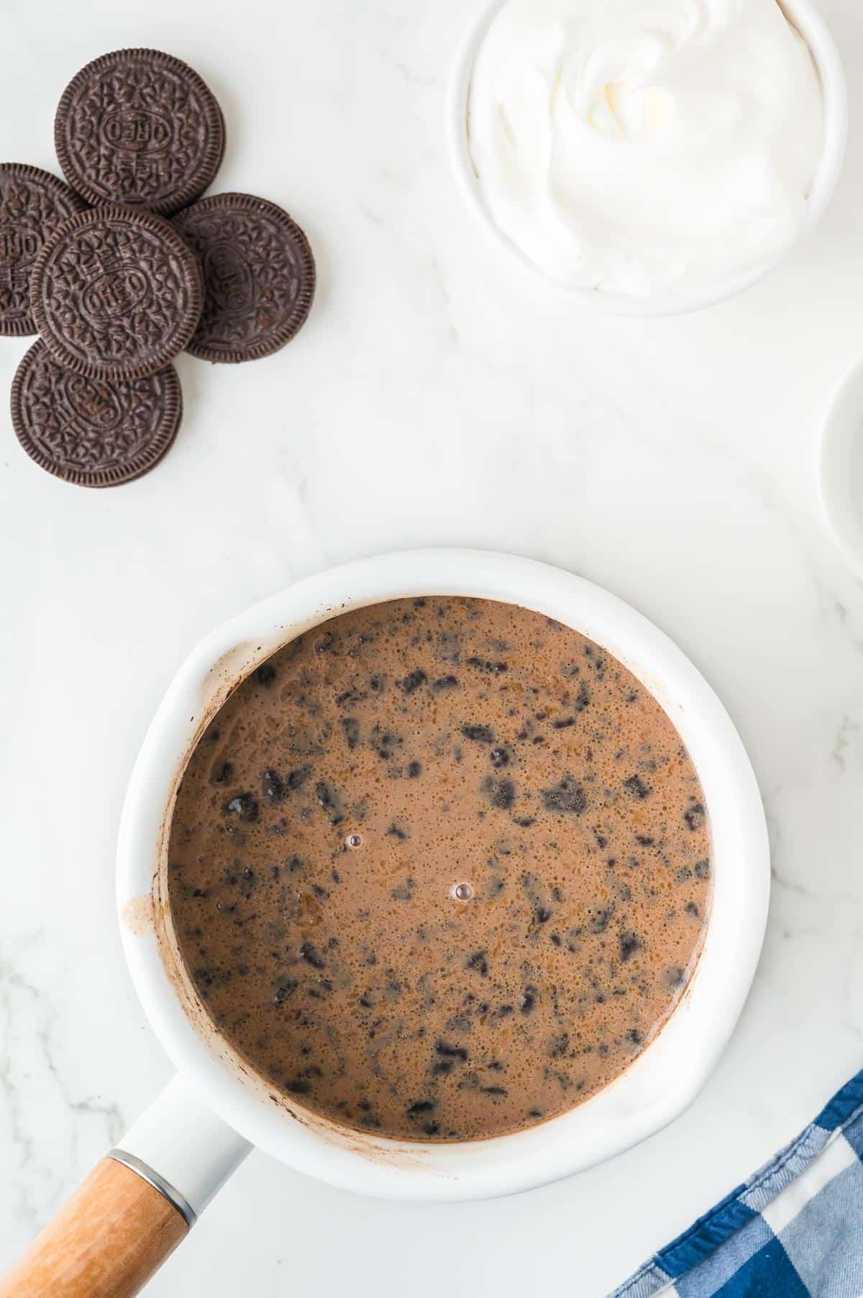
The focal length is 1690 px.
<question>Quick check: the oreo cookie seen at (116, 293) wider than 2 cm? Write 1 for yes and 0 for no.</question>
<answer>1</answer>
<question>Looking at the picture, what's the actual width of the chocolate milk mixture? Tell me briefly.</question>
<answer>14.5 cm wide.</answer>
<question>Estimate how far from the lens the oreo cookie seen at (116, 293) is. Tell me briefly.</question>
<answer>The camera is 44.2 cm from the oreo cookie seen at (116, 293).</answer>
